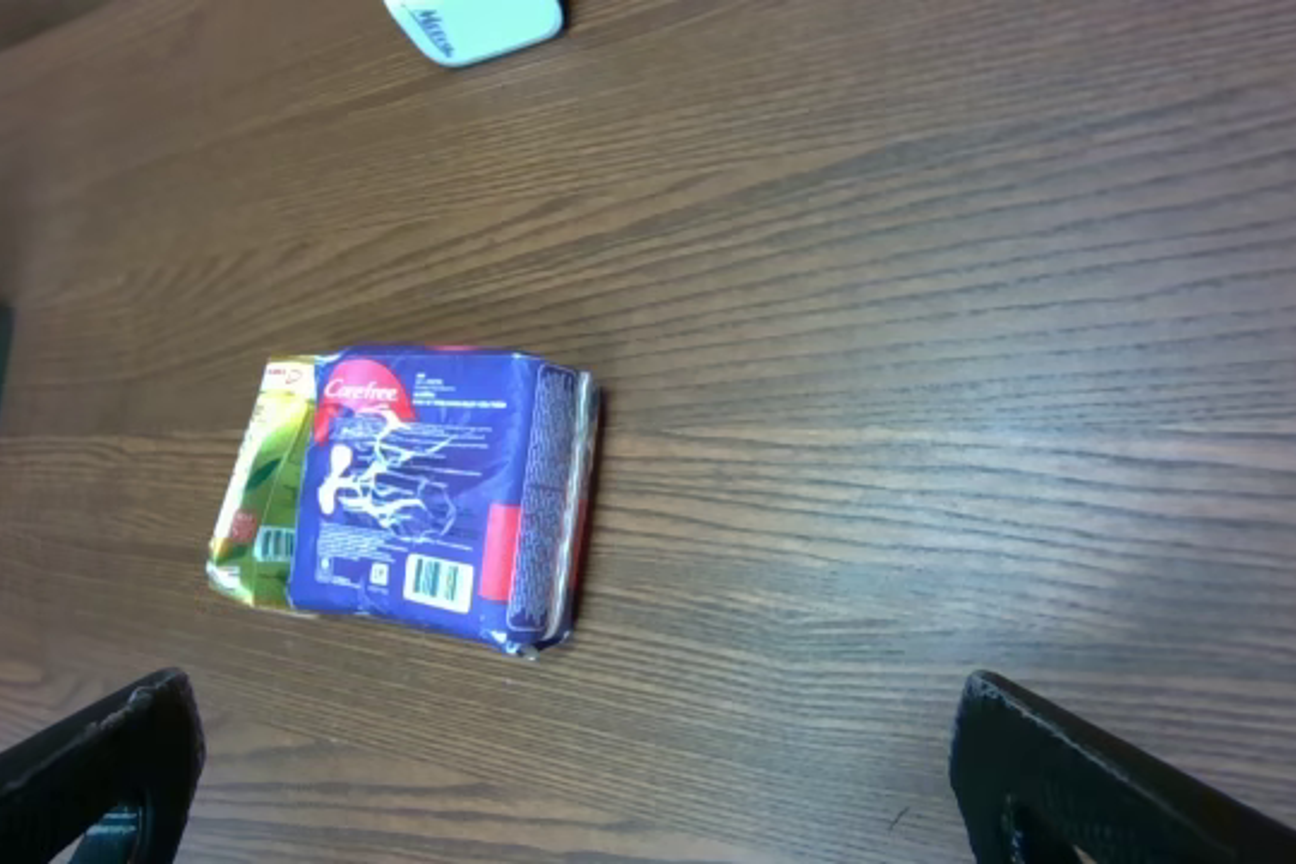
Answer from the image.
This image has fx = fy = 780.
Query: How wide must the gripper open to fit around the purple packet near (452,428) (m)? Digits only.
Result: 0.128
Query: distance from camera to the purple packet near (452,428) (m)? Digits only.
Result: 0.327
